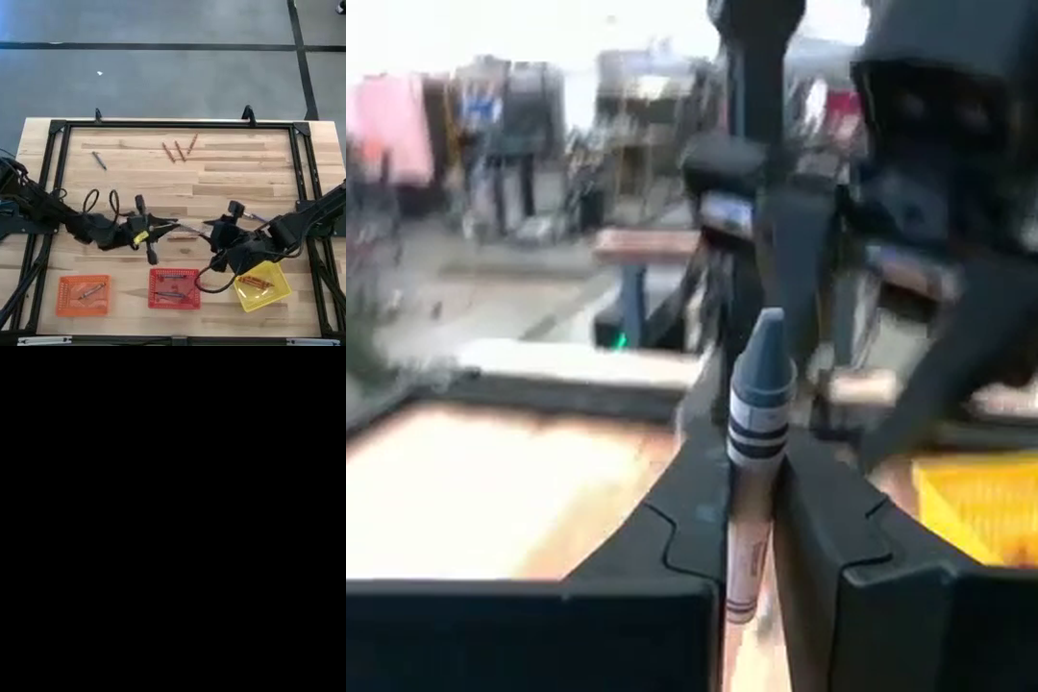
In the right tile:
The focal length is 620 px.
Q: What's the depth to the surface at (811, 504)? Give it in centimeters. Tell me briefly.
A: About 7.4 centimeters from the camera.
Q: Depth check: which is nearer the camera, the surface at (650, 540) or the surface at (969, 481)? Tell me briefly.
A: the surface at (650, 540)
Q: Looking at this photo, what's the depth of the grey-silver crayon located at (756, 412)? Give it in centimeters. Tell me briefly.
A: Estimated at 8.1 centimeters.
Q: Tell me how far into the scene the surface at (885, 204) sits, measured from the camera. Give it in centimeters. Answer in a sentence.
A: The depth is 21.3 centimeters.
